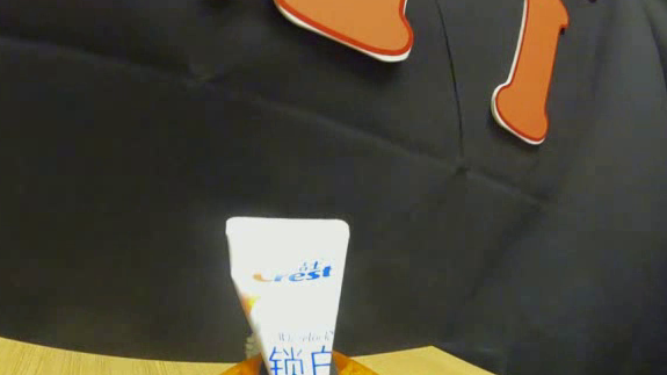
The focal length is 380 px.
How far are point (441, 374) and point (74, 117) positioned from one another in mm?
556

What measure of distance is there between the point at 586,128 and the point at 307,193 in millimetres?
595

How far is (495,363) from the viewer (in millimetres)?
586

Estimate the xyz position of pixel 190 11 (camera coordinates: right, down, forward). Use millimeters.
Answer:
(-112, -165, 255)

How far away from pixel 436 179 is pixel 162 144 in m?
0.31

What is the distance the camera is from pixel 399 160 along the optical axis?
0.40 m

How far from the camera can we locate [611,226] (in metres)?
0.58

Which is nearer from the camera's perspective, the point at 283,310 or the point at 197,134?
the point at 283,310

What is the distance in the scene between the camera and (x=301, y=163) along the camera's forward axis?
13.50 inches

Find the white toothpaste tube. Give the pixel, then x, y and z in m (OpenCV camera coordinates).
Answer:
(291, 312), at (-0.012, 0.043, 0.106)

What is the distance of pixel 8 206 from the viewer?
219 millimetres

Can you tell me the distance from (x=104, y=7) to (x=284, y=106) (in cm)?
18.6

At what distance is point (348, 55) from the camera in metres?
0.34

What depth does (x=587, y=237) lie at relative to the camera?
0.59m

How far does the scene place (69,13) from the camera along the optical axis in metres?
0.20

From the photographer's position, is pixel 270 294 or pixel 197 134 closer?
pixel 270 294

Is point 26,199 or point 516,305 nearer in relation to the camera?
point 26,199

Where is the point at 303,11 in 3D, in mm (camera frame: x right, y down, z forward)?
(-23, -179, 297)
